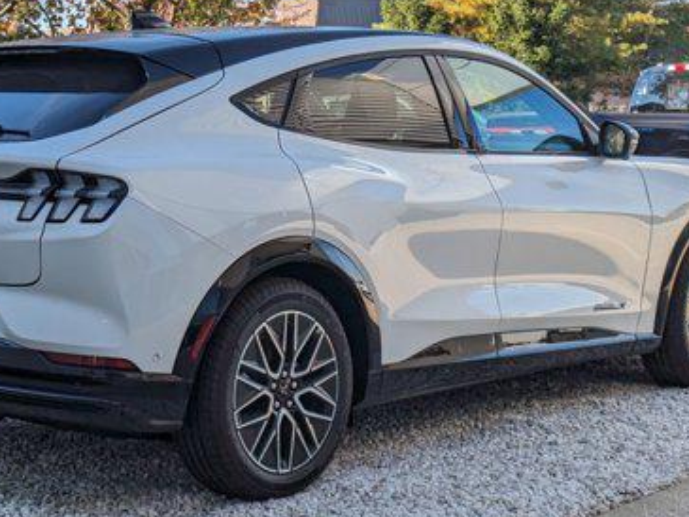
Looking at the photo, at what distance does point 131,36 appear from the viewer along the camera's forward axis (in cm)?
527

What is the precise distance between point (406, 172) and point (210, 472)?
1.46m

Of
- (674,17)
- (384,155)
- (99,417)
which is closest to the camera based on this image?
(99,417)

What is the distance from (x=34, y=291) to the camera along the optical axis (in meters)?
4.46

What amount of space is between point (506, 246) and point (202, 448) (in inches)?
71.1

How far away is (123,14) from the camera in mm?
25395

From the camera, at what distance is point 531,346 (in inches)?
238

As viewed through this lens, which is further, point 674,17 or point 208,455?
point 674,17

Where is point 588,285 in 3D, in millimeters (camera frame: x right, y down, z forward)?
(1094, 122, 6437)

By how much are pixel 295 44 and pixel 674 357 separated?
9.41 ft

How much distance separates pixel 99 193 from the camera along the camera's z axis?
14.5 feet

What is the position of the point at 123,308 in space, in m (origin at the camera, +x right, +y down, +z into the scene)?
(-0.69, 0.16, 4.40)

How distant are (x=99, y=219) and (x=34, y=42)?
115cm

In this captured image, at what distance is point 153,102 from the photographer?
473 cm

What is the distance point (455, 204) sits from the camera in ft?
18.5

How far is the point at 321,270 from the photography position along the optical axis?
5.04m

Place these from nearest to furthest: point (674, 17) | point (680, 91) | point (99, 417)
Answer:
point (99, 417) < point (680, 91) < point (674, 17)

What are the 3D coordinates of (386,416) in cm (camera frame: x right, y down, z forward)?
(18, 71, 636)

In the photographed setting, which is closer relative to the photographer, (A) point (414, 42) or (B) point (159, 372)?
(B) point (159, 372)

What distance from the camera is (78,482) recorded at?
5.16 metres

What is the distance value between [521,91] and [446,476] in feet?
6.38

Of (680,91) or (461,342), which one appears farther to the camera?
(680,91)

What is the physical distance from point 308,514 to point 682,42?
56.7 meters
